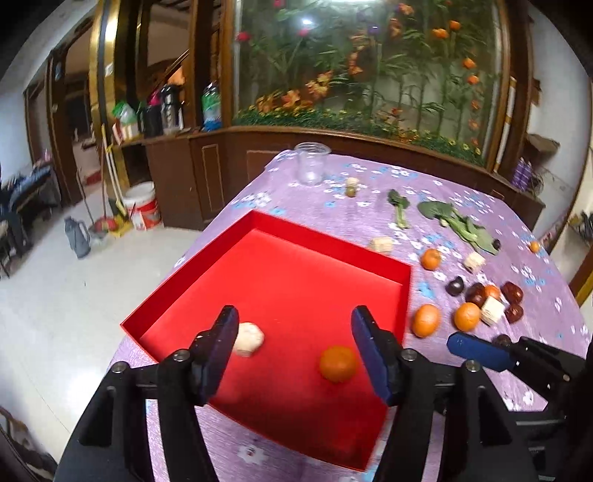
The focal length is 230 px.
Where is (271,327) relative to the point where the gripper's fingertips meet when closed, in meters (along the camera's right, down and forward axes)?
(-0.024, 0.042, 0.086)

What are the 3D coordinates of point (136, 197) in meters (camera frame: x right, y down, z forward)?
(-1.269, -0.418, 1.459)

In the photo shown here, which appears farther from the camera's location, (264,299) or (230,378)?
(264,299)

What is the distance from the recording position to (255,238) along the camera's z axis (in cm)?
32.1

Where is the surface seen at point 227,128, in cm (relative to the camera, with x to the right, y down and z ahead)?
(-43.7, -77.7, 126.0)

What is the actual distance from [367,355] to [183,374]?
0.075 metres

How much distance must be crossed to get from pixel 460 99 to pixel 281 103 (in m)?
1.170

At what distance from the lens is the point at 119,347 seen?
17.9cm

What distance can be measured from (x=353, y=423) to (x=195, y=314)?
186mm

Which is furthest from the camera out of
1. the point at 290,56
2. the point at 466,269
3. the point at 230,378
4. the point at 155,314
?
the point at 290,56

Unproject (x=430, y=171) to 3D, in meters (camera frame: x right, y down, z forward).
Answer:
(0.844, -0.495, 1.193)

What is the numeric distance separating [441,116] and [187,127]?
1721 millimetres

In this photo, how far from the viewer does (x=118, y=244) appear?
1470 mm

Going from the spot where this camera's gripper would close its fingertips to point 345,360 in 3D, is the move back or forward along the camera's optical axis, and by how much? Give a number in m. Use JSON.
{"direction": "forward", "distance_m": 0.037}

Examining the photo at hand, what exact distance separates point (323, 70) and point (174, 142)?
3.312 feet

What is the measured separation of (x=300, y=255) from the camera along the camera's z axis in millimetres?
303

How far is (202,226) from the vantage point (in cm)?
157.6

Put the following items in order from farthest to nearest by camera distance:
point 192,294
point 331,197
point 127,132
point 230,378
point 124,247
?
point 124,247 > point 127,132 > point 331,197 > point 192,294 > point 230,378

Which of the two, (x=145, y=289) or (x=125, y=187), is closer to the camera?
(x=145, y=289)

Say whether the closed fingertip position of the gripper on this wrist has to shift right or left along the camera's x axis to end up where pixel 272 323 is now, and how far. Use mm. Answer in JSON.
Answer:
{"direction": "left", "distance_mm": 23}

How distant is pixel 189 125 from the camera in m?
1.299

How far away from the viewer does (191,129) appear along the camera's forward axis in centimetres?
125.8

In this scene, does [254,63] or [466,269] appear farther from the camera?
[254,63]

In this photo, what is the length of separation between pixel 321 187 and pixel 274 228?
230 mm

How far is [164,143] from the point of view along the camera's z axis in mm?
1186

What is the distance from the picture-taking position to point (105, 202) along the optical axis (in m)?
1.569

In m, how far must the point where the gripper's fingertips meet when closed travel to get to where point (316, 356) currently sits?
0.094
